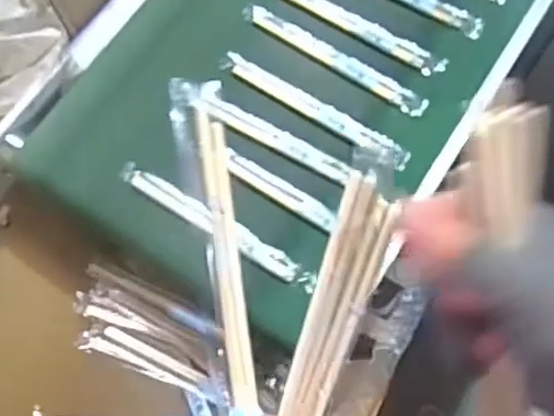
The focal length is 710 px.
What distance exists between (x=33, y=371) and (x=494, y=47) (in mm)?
629

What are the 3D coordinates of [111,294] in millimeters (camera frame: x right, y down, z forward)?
(-181, 94, 786)

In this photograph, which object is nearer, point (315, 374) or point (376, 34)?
point (315, 374)

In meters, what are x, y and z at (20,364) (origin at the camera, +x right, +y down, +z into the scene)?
(-0.286, 0.174, 0.805)

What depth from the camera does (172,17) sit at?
780 mm

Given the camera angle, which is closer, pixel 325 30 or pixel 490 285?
pixel 490 285

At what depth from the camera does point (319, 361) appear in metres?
0.32

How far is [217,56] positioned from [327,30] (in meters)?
0.13

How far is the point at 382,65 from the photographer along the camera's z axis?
0.78 metres

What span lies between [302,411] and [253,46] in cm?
53.6

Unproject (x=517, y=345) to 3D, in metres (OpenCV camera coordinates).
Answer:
(0.100, 0.057, 0.297)

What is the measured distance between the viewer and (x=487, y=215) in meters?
0.30

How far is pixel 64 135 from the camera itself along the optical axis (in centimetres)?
74.7

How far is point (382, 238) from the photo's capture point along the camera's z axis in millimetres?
315

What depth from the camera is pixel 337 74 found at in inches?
30.76

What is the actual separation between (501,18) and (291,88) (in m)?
0.26

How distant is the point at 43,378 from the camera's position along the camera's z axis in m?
0.81

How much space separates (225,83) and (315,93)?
9.9 cm

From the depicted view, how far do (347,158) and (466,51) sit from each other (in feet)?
0.62

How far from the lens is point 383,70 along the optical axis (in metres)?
0.78
